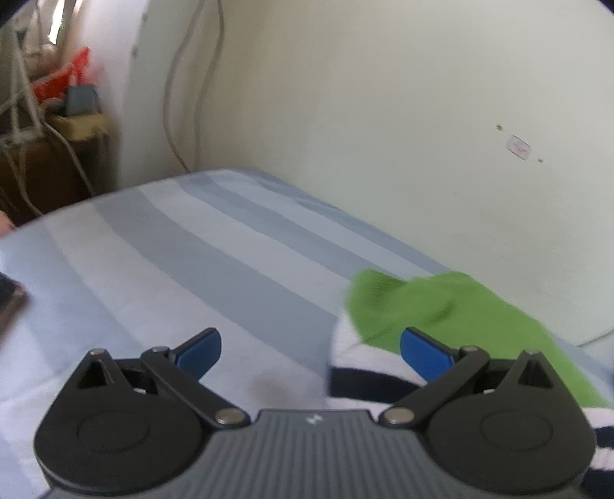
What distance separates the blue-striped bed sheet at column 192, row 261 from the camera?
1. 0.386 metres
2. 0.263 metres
2.

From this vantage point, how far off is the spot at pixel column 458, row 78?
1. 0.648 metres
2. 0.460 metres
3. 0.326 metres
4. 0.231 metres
3.

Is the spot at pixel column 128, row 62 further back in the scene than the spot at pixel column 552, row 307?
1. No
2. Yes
1.

